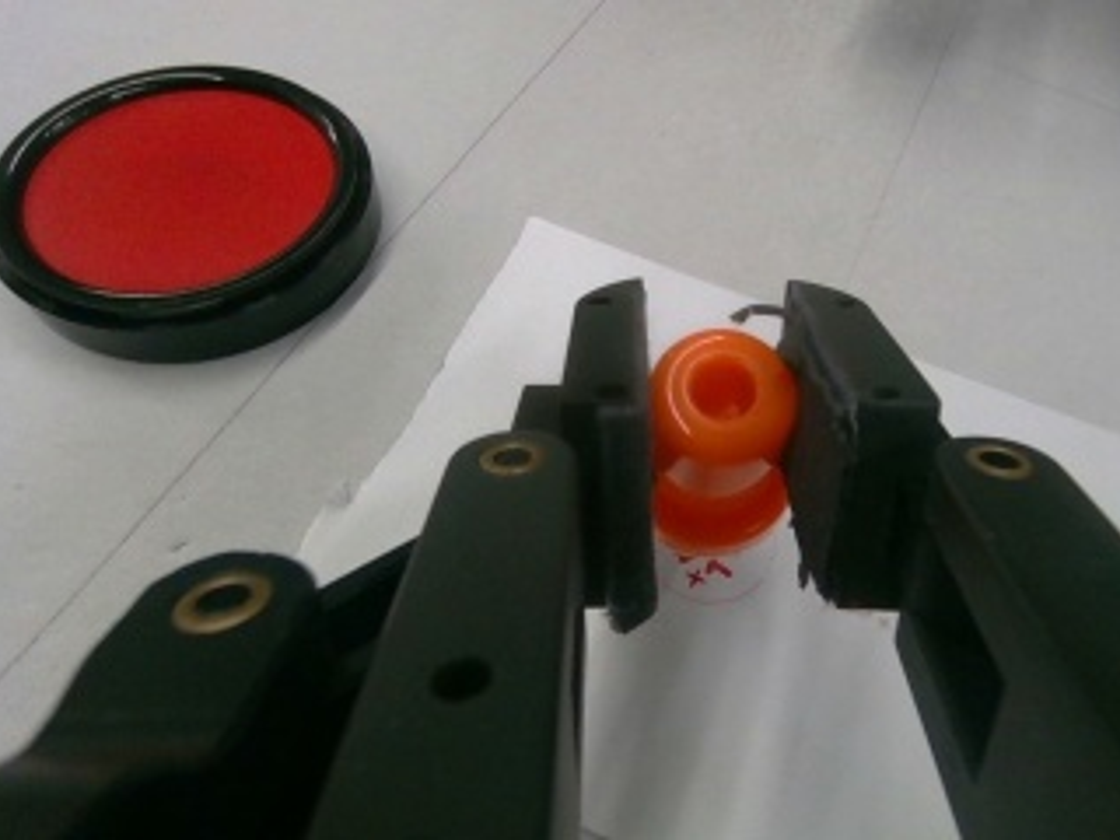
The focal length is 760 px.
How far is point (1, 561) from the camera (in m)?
0.119
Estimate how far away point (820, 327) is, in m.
0.094
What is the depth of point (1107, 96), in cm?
21.3
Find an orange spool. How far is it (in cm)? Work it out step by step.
Position in the image: (719, 376)
Edge pixels: (724, 330), (724, 551)
Apparent span = 551 - 330 = 221 px
Actual span ≈ 3.0 cm
Distance = focal length * actual span / apparent span = 760 * 3.0 / 221 = 10.3 cm
